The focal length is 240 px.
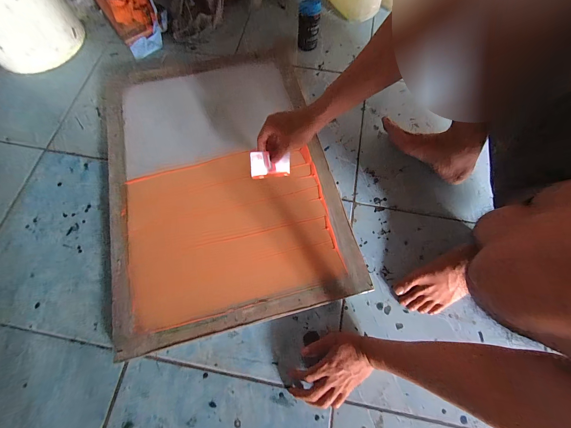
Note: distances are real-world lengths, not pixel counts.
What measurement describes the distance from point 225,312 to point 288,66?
68.8 cm

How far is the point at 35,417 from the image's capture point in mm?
443

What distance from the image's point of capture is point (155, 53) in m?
0.735

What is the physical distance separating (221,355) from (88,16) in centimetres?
107.4

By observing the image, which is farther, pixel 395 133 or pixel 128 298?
pixel 395 133

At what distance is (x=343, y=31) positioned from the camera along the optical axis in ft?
2.559

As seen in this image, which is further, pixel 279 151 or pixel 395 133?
pixel 395 133

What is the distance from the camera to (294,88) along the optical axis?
0.701m

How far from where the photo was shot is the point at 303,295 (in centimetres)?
48.8

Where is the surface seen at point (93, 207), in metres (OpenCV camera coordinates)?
(-0.458, -0.015, 0.578)

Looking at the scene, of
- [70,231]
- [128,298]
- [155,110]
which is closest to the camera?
[128,298]

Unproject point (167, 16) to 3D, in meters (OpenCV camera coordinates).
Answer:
(-0.355, -0.597, 0.728)

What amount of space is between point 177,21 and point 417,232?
2.976 ft

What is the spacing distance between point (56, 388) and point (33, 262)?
0.264m

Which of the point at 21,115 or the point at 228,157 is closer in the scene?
the point at 228,157

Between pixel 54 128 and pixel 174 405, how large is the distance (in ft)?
2.466

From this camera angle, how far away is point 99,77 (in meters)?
0.720

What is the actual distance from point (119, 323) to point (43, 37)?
0.782 metres

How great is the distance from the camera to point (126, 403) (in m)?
0.448

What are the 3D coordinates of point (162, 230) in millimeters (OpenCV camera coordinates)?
(-270, 37, 530)

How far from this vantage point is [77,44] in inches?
28.80

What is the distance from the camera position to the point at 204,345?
485 mm

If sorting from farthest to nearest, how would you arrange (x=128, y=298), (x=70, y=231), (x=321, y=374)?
(x=70, y=231) → (x=128, y=298) → (x=321, y=374)
